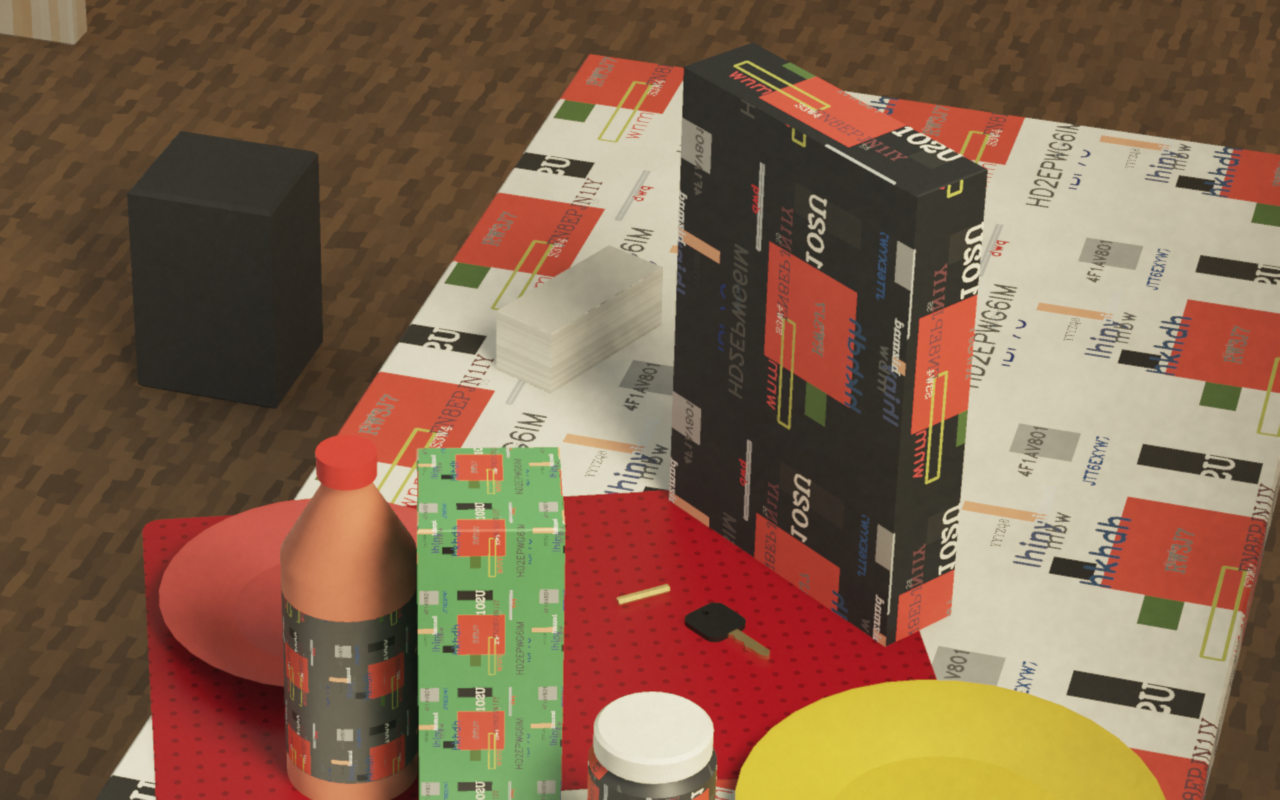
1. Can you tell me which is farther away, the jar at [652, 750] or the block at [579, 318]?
the block
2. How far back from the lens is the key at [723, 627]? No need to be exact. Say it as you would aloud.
two hundred centimetres
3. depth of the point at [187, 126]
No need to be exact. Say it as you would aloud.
three hundred eighty-eight centimetres
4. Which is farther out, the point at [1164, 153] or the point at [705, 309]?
the point at [1164, 153]
